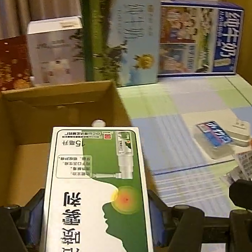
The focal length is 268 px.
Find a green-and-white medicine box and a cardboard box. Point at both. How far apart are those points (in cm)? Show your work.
Green-and-white medicine box: at (97, 196), depth ~ 11.7 cm
Cardboard box: at (61, 114), depth ~ 51.4 cm
Gap in the image plane ~ 9.1 cm
Depth gap = 51.4 - 11.7 = 39.7 cm
Distance = sqrt(gap in the image plane**2 + depth gap**2) = sqrt(9.1**2 + 39.7**2) = 40.7 cm
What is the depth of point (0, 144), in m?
0.436
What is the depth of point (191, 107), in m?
0.647
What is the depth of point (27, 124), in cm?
52.0
